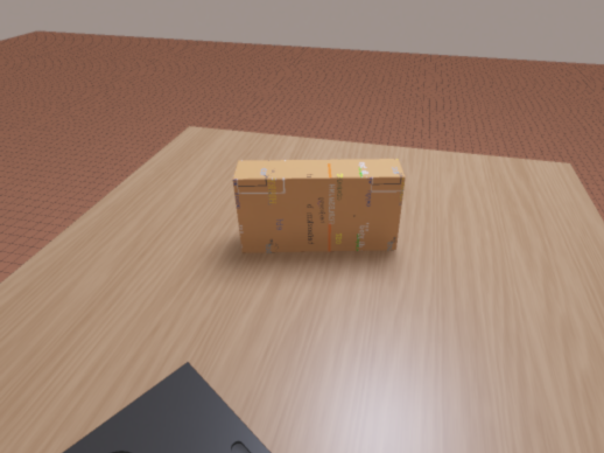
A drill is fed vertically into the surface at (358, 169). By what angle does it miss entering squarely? About 0 deg.
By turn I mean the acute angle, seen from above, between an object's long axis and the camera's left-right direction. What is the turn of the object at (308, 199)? About 1 deg.
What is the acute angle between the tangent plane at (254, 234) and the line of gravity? About 0 deg.
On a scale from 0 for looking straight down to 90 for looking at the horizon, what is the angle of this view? About 53 deg.
